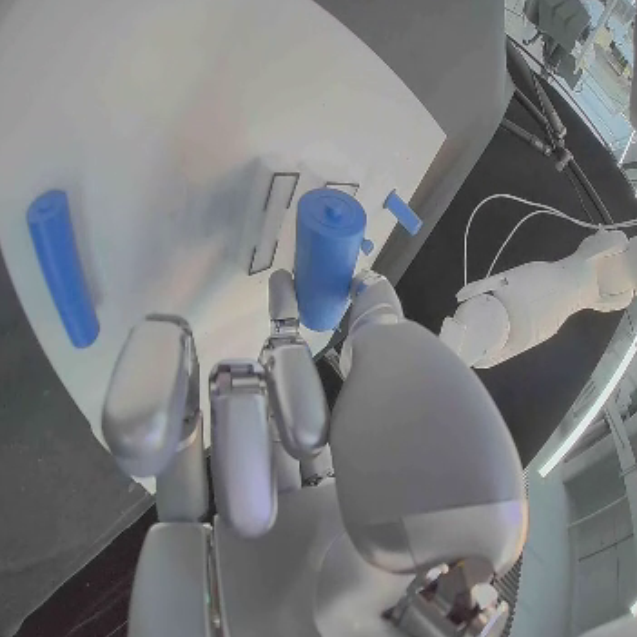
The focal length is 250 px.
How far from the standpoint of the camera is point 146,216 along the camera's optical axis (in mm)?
84

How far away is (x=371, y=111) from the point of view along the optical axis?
0.145 metres

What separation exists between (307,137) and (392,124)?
9.3 centimetres

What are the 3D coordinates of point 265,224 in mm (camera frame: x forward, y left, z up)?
(140, 31, 45)

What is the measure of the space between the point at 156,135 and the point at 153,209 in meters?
0.025

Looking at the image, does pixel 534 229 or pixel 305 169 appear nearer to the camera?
pixel 305 169

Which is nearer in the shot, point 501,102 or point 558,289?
point 558,289

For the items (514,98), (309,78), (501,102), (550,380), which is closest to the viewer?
(309,78)

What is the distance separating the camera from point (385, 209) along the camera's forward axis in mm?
268

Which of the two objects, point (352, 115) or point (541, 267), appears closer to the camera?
point (352, 115)

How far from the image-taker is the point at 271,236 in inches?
5.82

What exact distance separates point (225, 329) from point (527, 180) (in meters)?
0.812

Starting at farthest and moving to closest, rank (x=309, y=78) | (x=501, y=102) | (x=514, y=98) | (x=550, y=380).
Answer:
1. (x=550, y=380)
2. (x=514, y=98)
3. (x=501, y=102)
4. (x=309, y=78)

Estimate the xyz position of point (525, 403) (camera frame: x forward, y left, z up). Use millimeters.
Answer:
(813, -910, -291)

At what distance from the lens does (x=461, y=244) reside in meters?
0.684

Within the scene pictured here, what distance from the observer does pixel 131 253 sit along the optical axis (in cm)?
8.8

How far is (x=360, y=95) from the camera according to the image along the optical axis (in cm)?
12.8

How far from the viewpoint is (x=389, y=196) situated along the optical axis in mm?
241

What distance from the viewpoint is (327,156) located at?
146mm

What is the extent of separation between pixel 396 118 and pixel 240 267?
0.154 m

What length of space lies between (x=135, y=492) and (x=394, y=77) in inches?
17.04

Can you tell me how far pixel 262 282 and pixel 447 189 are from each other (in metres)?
0.506

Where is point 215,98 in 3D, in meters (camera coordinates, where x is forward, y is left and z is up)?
(0.077, 0.040, 0.067)
